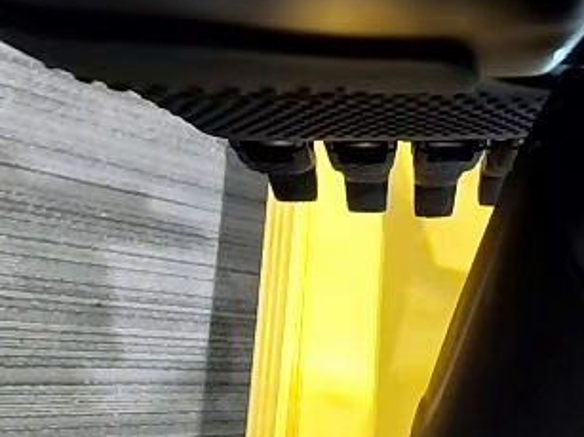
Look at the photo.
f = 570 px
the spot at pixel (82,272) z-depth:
23 inches
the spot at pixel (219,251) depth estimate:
25 inches
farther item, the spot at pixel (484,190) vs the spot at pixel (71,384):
the spot at pixel (71,384)
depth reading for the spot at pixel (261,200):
26 inches
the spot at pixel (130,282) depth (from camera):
23 inches
